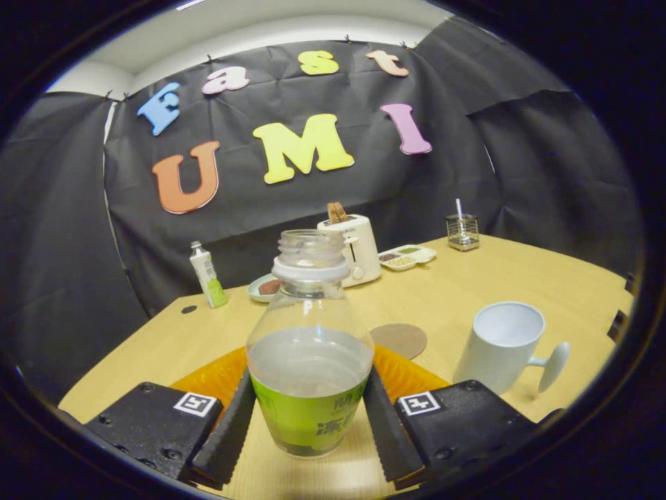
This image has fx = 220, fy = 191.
**Question:** Depth estimate for the spot at column 326, row 216, please. Give it in cm.
**Answer:** 79.3 centimeters

**Question:** Depth estimate for the spot at column 275, row 340, please. Give it in cm.
**Answer:** 9.1 centimeters

**Question:** Depth estimate for the spot at column 361, row 122, please. Give it in cm.
**Answer:** 76.2 centimeters

